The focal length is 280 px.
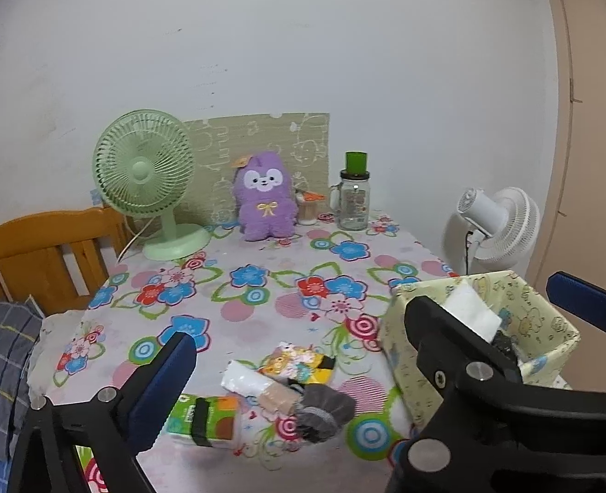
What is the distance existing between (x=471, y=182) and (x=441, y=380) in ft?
3.277

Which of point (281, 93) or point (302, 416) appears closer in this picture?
point (302, 416)

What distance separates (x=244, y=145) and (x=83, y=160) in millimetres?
466

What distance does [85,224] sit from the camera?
622 mm

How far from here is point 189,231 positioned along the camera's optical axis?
64.8 cm

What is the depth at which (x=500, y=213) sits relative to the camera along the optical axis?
70.8cm

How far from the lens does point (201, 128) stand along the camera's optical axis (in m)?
0.639

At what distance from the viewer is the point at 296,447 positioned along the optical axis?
22.4cm

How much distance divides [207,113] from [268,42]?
0.780 ft

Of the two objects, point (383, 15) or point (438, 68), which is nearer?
point (383, 15)

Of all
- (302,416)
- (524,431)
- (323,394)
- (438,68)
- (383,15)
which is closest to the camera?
(524,431)

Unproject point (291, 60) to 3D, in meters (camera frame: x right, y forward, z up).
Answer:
(-0.032, 0.605, 0.467)

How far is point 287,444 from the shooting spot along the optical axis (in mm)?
227

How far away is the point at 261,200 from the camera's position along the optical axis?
628 millimetres

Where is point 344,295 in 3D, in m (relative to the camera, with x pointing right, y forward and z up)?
(0.067, 0.450, -0.078)

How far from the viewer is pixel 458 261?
990mm

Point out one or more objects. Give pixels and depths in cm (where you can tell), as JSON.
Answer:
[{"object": "white roll", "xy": [242, 379], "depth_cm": 28.4}, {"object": "yellow cartoon pouch", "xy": [302, 361], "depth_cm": 30.3}, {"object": "pale yellow patterned fabric box", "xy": [558, 338]}, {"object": "green lid", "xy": [356, 163], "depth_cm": 62.3}, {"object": "green tissue pack", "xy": [205, 418], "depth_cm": 22.9}, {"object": "purple plush toy", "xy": [265, 199], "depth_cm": 62.8}]

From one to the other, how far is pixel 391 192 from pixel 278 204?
376 millimetres
